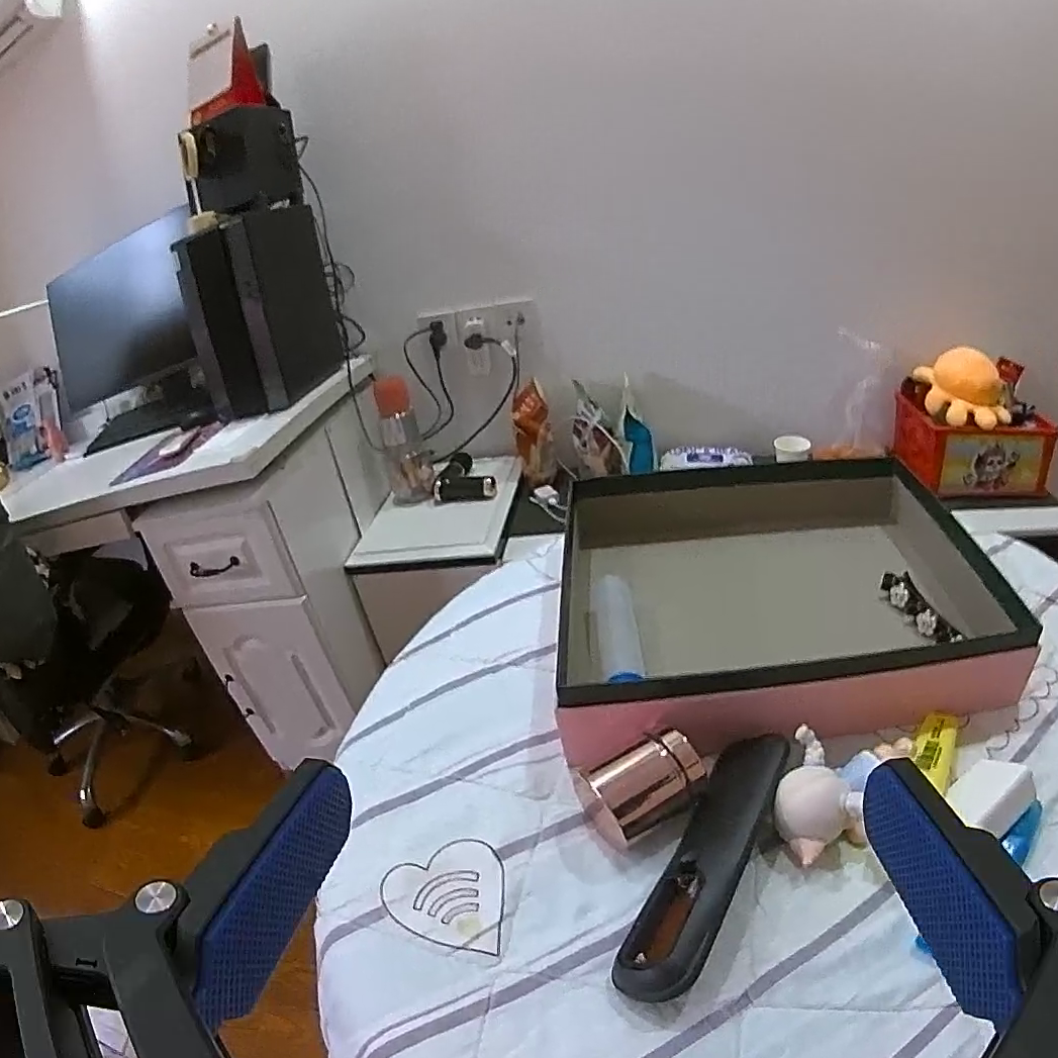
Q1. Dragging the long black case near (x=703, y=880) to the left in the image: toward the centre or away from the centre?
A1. toward the centre

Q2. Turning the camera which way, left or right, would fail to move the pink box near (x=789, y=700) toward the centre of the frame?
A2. left

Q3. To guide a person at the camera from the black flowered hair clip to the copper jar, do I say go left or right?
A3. left

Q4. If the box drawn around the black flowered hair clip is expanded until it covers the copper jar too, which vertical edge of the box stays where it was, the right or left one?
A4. right

